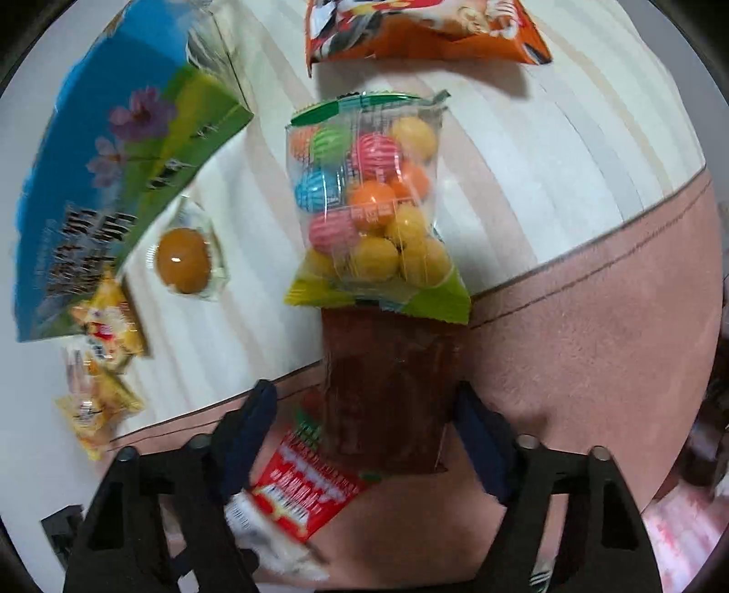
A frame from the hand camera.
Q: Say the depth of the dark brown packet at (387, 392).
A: Measured from the camera, the dark brown packet at (387, 392) is 107 millimeters away.
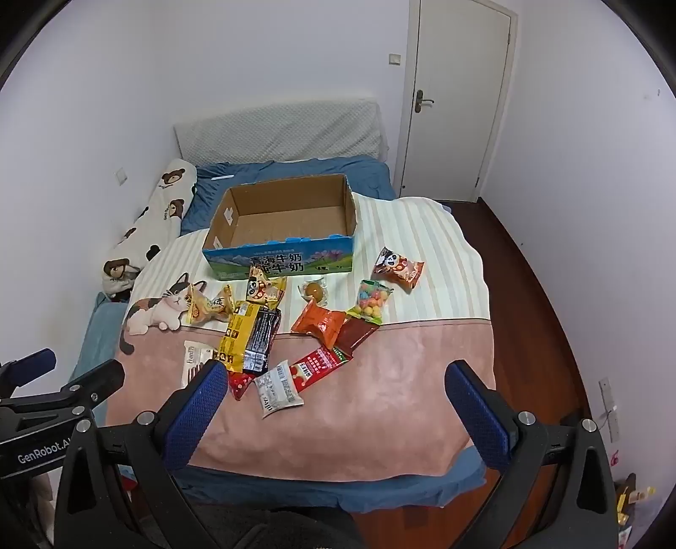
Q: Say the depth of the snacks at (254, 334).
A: Measured from the camera, the snacks at (254, 334) is 459 millimeters away.
